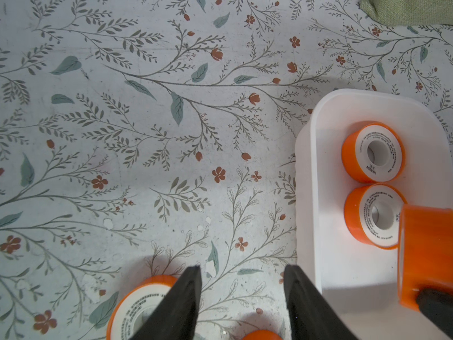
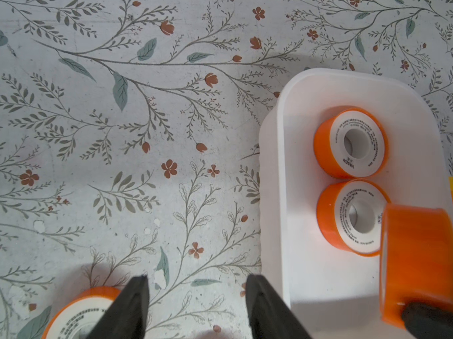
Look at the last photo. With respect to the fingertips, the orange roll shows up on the right side of the frame.
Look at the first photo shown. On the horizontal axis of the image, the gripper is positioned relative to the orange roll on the left.
